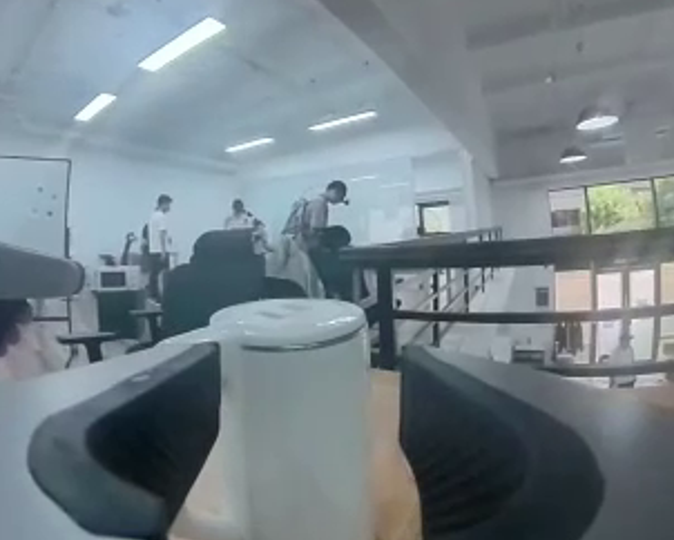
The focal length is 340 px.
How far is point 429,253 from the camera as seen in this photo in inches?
45.41

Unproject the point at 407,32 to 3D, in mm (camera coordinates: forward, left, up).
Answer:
(1617, -442, 1365)

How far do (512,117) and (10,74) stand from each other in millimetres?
8675

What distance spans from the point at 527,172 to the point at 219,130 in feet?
20.316

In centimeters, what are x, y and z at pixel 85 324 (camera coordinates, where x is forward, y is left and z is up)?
(430.7, 362.7, -98.4)

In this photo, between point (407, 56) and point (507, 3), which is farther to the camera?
point (507, 3)

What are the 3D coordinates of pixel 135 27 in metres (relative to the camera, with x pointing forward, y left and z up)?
(2.832, 2.405, 2.723)

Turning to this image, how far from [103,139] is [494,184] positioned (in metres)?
7.340

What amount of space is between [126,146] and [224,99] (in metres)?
2.082

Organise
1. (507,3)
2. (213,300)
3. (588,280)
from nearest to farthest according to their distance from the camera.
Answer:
(213,300) < (507,3) < (588,280)

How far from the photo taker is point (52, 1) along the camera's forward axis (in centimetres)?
190.1

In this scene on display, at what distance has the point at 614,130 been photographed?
15.505 ft

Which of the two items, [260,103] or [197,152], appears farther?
[197,152]

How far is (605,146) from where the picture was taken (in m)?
4.907

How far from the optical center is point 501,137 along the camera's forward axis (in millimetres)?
5794

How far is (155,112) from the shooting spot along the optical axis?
5.058 m

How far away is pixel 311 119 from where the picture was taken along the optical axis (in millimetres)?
5842

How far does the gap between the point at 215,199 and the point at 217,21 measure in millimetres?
4936

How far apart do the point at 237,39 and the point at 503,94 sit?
456.0 cm

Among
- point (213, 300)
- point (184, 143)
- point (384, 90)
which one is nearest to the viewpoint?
point (213, 300)

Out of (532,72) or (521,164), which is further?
(521,164)

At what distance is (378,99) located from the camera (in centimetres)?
539.8

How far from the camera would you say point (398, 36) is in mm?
1547
